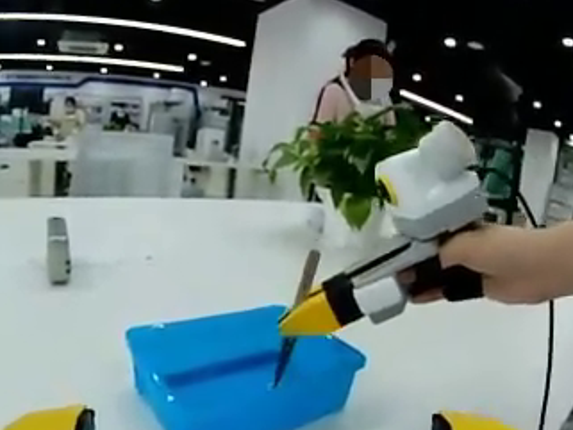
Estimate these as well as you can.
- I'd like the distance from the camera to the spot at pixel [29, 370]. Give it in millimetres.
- Approximately 259 mm.
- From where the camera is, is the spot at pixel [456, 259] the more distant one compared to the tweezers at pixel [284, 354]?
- No.
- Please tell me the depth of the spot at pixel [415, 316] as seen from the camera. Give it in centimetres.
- Approximately 52 cm.
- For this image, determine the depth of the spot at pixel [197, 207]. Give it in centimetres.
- Approximately 107 cm.
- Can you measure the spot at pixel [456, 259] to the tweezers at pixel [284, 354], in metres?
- Approximately 0.15 m.
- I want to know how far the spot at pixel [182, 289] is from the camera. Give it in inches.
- Approximately 20 in.
